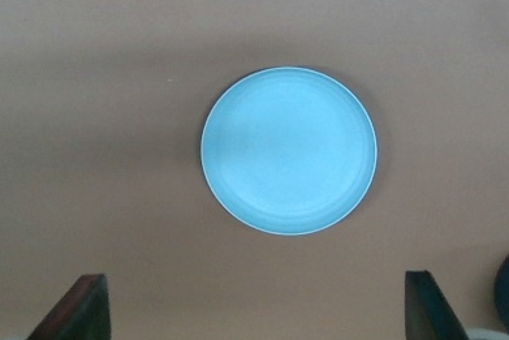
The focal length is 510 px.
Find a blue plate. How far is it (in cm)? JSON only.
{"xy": [287, 150], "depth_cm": 59.7}
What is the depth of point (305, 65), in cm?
57.8
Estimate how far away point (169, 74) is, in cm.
58.3
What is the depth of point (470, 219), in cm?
61.0
